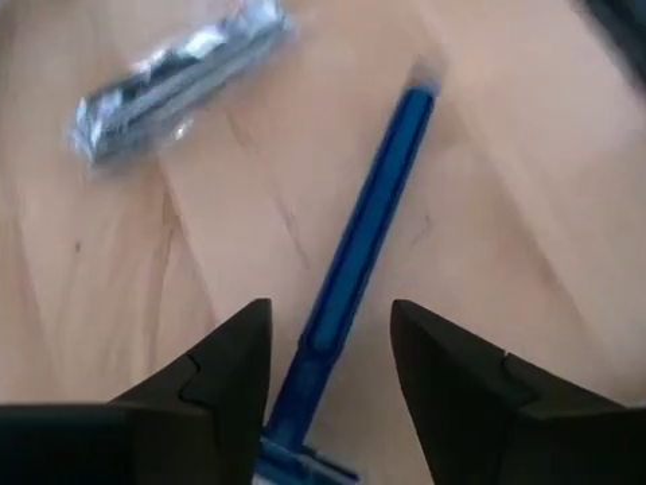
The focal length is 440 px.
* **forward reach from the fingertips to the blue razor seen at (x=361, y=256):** 0.9 cm
